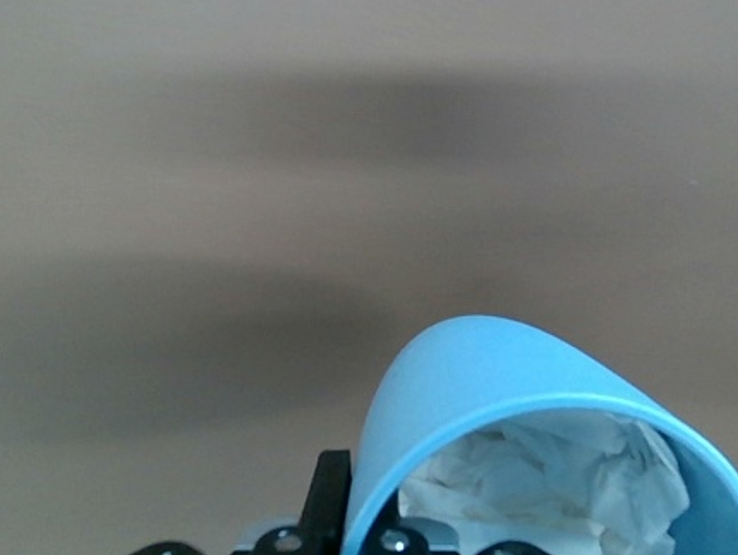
Operator: Report the depth value at pixel (637, 45). In millimeters, please.
Robot: 227 mm
Operator: How far away from the viewer does pixel (594, 430) sit, in millimeters?
Robot: 158 mm
Operator: Quick one: depth of pixel (347, 346), in millimeters?
Robot: 270 mm
Operator: What is the range offset of pixel (658, 342) behind pixel (603, 117), in millimeters?
Robot: 41 mm
Operator: How far is pixel (637, 45) from pixel (361, 292), in millimeters?
Robot: 136 mm
Operator: So which is further, pixel (134, 105) or pixel (361, 292)?
Robot: pixel (361, 292)
Operator: How far is pixel (658, 342) from pixel (134, 105), in millimeters?
Robot: 226 mm
Operator: What is the direct line distance between pixel (594, 430) and pixel (347, 346), in millimeters?
Robot: 128 mm
